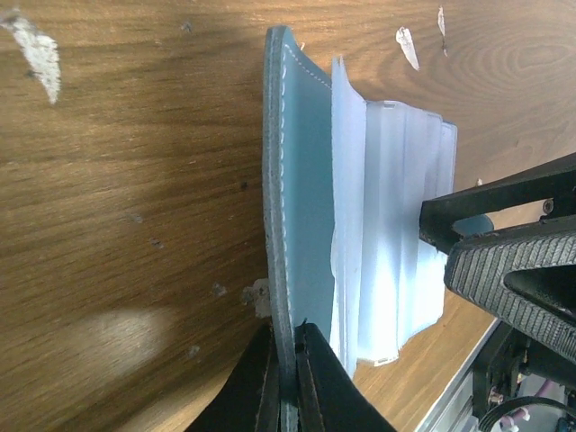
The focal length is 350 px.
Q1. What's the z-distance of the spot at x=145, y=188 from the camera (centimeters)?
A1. 8.3 cm

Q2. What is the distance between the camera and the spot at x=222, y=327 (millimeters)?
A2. 103 mm

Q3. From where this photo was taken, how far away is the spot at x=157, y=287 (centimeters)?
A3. 8.8 cm

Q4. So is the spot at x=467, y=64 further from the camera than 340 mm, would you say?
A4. no

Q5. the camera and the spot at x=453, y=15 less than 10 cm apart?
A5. no

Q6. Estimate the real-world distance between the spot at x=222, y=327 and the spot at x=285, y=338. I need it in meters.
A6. 0.030 m

